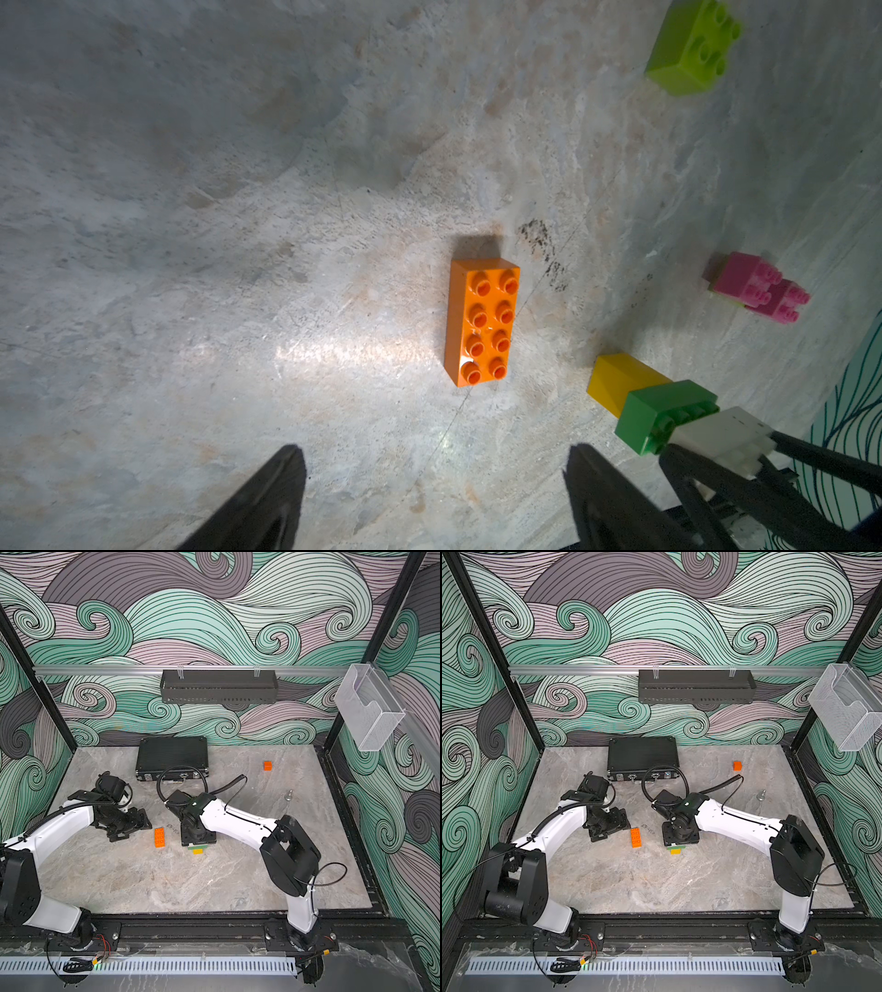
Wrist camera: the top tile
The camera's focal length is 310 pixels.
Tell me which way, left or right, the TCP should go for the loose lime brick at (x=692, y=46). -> right
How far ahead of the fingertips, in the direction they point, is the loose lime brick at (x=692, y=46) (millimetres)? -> 132 millimetres
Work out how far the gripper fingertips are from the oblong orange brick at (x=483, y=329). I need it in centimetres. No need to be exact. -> 7 centimetres
